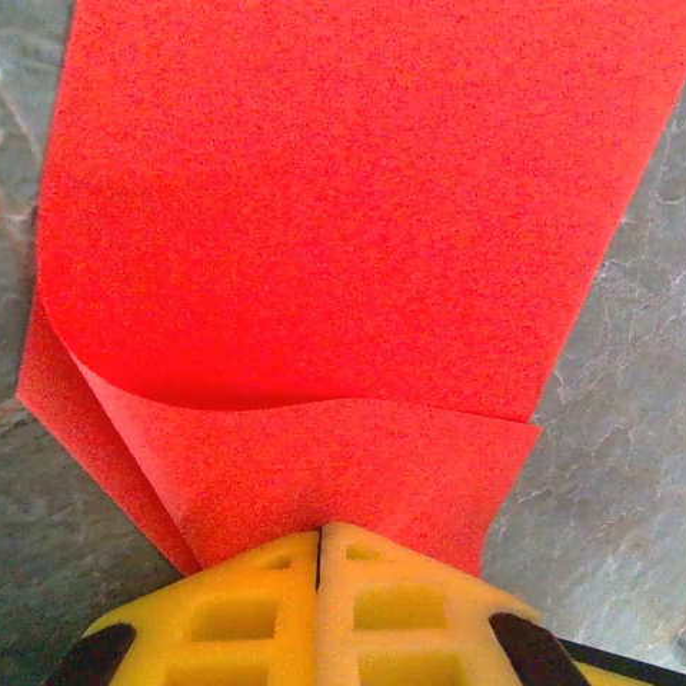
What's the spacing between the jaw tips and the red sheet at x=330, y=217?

2.2 in

